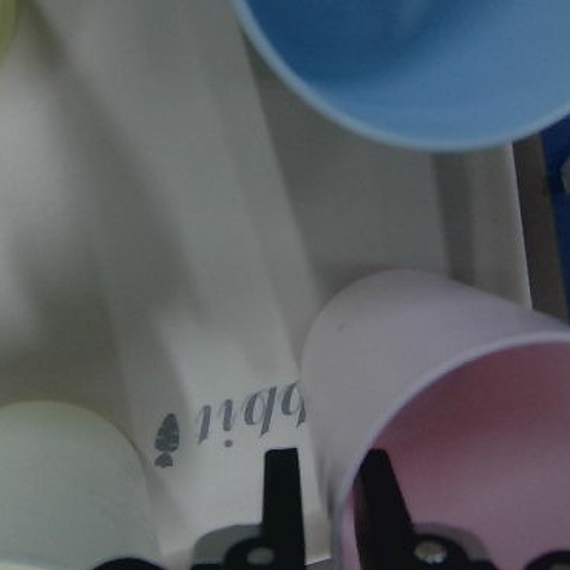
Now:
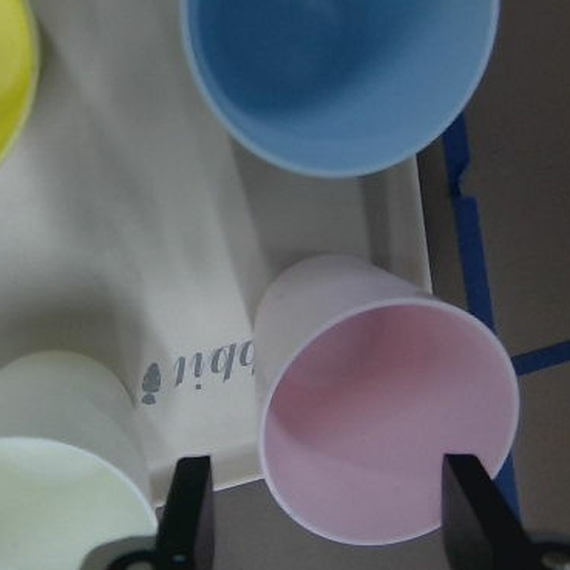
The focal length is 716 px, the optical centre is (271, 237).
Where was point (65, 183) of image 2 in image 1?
[50, 179]
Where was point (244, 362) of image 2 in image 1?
[288, 410]
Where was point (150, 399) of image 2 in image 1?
[166, 460]
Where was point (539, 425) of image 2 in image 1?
out of view
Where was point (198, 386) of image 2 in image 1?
[228, 443]
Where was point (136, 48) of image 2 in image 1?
out of view
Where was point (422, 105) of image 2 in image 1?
[562, 45]
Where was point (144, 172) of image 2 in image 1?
[154, 164]
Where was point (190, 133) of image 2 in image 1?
[214, 112]
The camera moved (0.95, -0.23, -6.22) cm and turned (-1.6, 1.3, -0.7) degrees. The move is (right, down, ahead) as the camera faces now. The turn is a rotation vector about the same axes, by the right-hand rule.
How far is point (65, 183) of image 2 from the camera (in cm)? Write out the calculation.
Same point in image 1: (50, 179)
Lens distortion: small
Without the rotation = (50, 179) rotated by (1.6, -1.3, 0.7) degrees = (32, 155)
Parallax in x = 32 - 65 = -33 px
Pixels from centre = 32 - 271 = -239 px
Depth = (focal length * move right - pixels from centre * move ahead) / parallax = (716 * 0.95 - (-239) * (-6.22)) / (-33) = (680.2 - 1486.58) / (-33) = -806.38 / (-33) = 24.4 cm
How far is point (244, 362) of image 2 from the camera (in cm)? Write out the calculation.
Same point in image 1: (288, 410)
Lens distortion: small
Without the rotation = (288, 410) rotated by (1.6, -1.3, 0.7) degrees = (270, 389)
Parallax in y = 389 - 362 = 27 px
Pixels from centre = 389 - 237 = 152 px
Depth = (focal length * move down - pixels from centre * move ahead) / parallax = (716 * (-0.23) - 152 * (-6.22)) / 27 = (-164.68 - (-945.44)) / 27 = 780.76 / 27 = 28.9 cm
